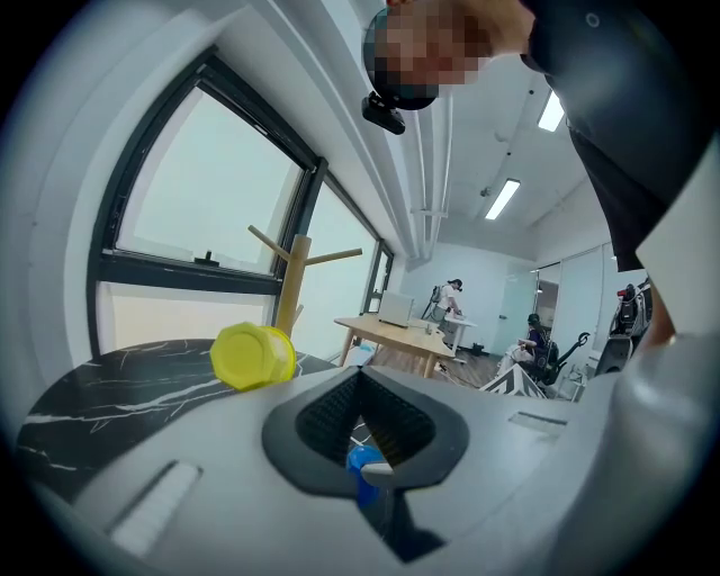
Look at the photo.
1. Compute the depth of the spot at 399,231 in camera coordinates. (Unit: cm) Number only.
239
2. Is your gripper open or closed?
My gripper looks partly open, with a gap between its fingers.
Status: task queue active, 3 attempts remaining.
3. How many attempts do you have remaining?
I have 3 attempts remaining.
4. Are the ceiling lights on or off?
They are on.
5. What's the camera's distance to the yellow cup located at 253,354, in cm? Number only.
10
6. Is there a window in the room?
Yes, there is.
